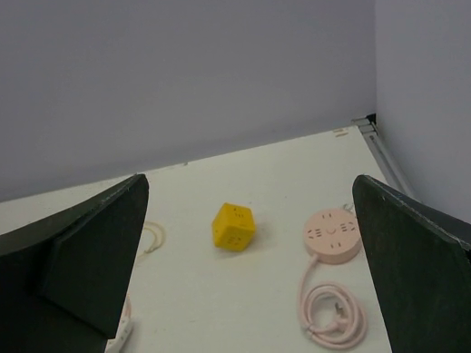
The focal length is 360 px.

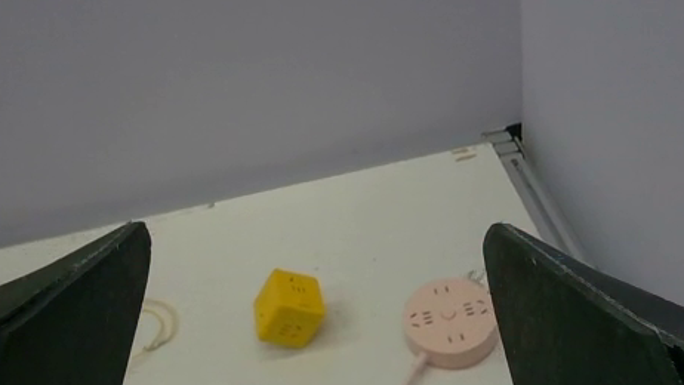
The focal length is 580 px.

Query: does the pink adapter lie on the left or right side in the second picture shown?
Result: right
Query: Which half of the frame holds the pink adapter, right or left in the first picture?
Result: right
